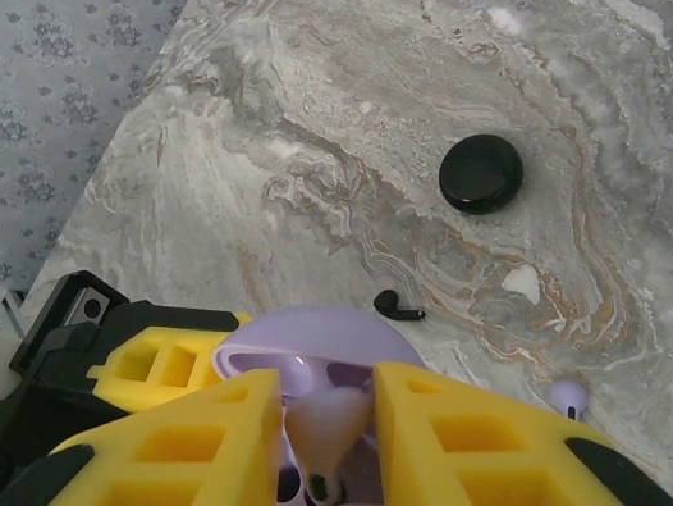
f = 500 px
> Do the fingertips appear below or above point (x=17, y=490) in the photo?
Above.
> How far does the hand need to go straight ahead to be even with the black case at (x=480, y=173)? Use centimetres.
About 19.7 centimeters.
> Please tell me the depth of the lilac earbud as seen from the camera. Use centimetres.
About 8.8 centimeters.
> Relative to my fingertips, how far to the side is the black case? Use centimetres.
Right 9.0 centimeters.
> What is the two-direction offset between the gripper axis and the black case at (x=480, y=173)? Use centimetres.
Right 9.0 centimeters, then down 4.1 centimeters.
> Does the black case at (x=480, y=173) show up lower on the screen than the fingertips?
No.
